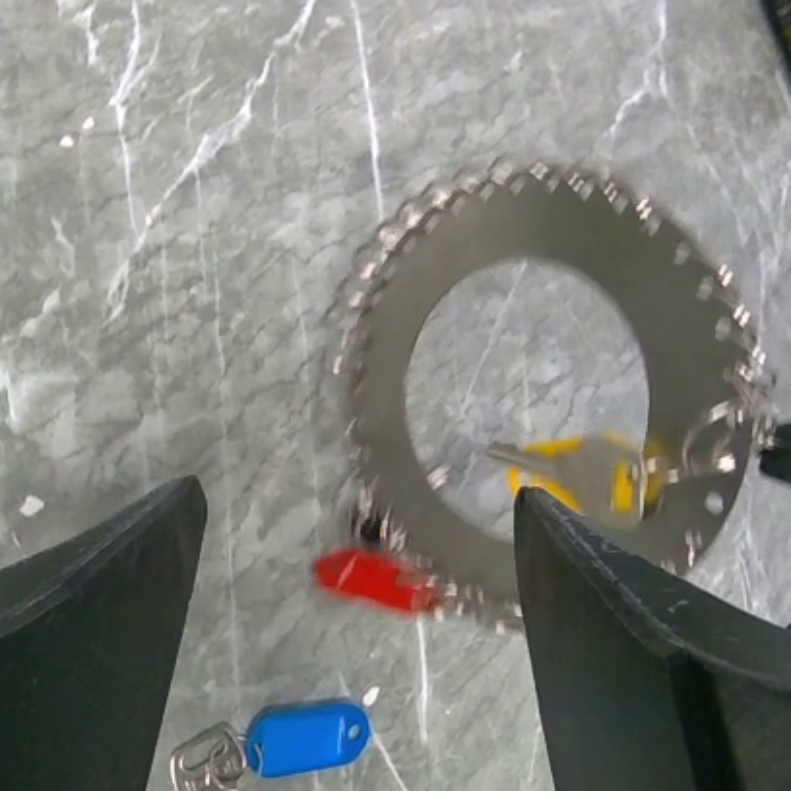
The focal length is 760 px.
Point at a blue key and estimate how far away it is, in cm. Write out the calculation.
Position in the image: (307, 735)
Edge pixels: (302, 704), (314, 771)
Size in the image = √((314 - 302)² + (771 - 704)²) = 68 px
True size ≈ 2.4 cm
Distance = focal length · true size / size in the image = 760 · 2.4 / 68 = 26.8 cm
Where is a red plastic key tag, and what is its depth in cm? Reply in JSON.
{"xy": [355, 574], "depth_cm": 27.9}
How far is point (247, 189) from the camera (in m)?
0.288
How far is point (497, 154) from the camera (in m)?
0.364
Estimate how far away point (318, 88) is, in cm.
31.2
